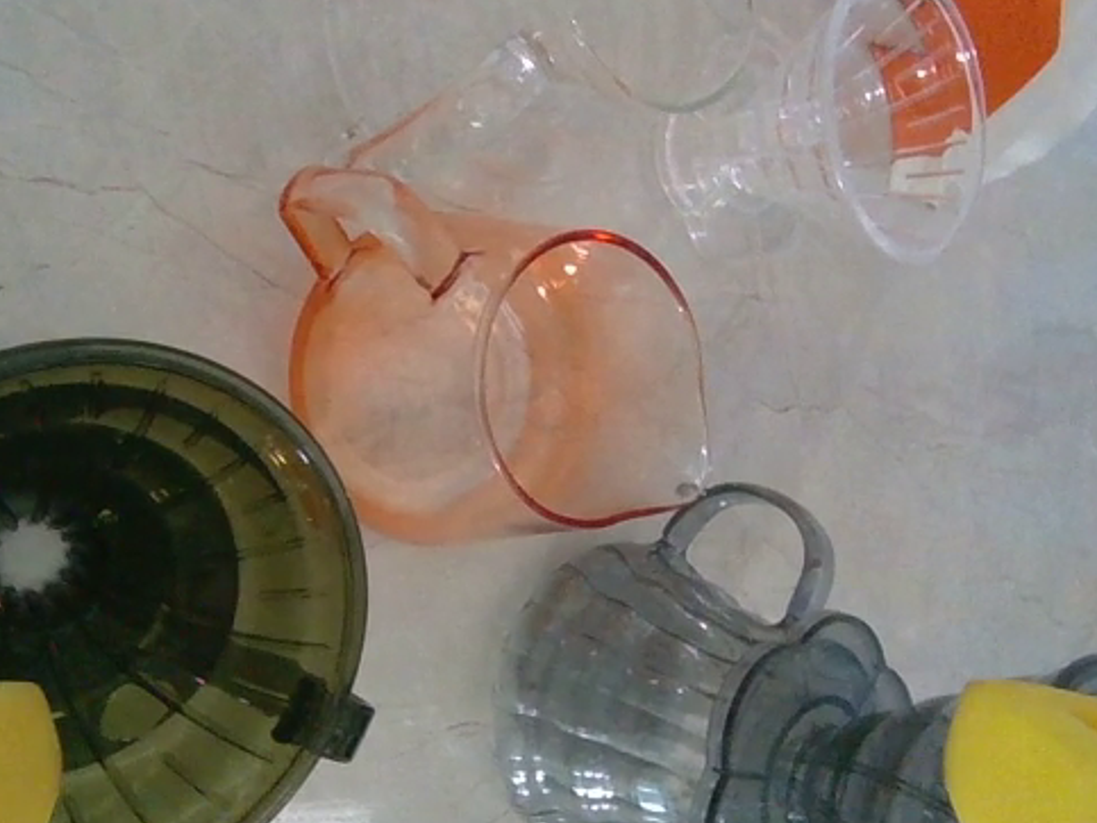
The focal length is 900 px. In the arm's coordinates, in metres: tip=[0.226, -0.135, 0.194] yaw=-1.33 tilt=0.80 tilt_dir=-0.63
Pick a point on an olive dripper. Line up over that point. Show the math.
Olive dripper: at (53, 571)
Where the gripper would land: (91, 549)
Gap right in the image: about -0.008 m
Gap up in the image: about -0.006 m
Image right, in the arm's axes = (cos(yaw), sin(yaw)) = (cos(-1.33), sin(-1.33)) = (0.238, -0.971)
Image up, in the arm's axes = (-sin(yaw), cos(yaw)) = (0.971, 0.238)
Move = gap right * image right + gap up * image up = -0.008 * (0.238, -0.971) + (-0.006) * (0.971, 0.238) = (-0.008, 0.006) m
Goal = tip + move = (0.226, -0.135) + (-0.008, 0.006) = (0.218, -0.129) m
Distance to move = sqrt((-0.008)^2 + 0.006^2) = 0.010 m
Lined up before the move (within 0.02 m)? 0.010 < 0.02, so yes
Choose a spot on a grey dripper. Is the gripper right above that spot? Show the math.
Grey dripper: at (666, 708)
Where the gripper would land: (91, 549)
Gap right in the image: about 0.139 m
Gap up in the image: about -0.052 m
Image right, in the arm's axes = (cos(yaw), sin(yaw)) = (cos(-1.33), sin(-1.33)) = (0.238, -0.971)
Image up, in the arm's axes = (-sin(yaw), cos(yaw)) = (0.971, 0.238)
Move = gap right * image right + gap up * image up = 0.139 * (0.238, -0.971) + (-0.052) * (0.971, 0.238) = (-0.017, -0.147) m
Goal = tip + move = (0.226, -0.135) + (-0.017, -0.147) = (0.209, -0.282) m
Distance to move = sqrt((-0.017)^2 + (-0.147)^2) = 0.148 m
Lined up (within 0.02 m)? 0.148 >= 0.02, so no
